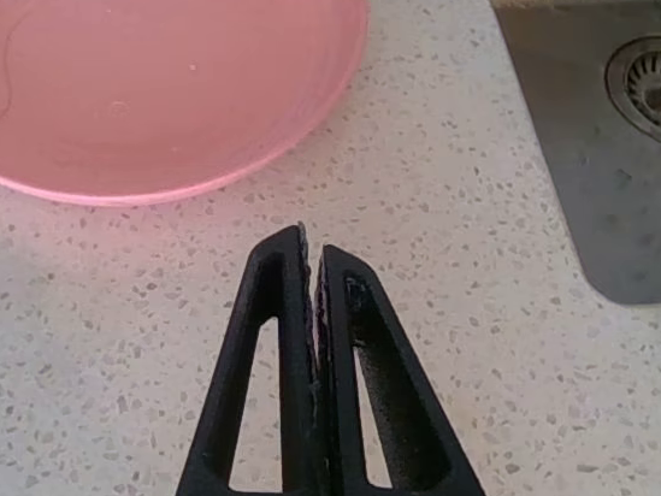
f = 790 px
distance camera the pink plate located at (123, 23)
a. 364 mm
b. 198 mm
a
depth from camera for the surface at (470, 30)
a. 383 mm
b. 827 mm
a
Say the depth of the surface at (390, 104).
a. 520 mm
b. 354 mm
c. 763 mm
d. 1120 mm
b
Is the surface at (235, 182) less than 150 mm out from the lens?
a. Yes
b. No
b
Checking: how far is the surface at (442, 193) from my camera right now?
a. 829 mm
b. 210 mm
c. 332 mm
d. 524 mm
c
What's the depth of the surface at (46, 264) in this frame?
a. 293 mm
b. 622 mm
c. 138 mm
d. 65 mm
a
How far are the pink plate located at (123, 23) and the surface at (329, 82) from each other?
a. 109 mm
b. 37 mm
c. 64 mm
a
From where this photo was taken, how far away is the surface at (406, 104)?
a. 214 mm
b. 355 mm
b
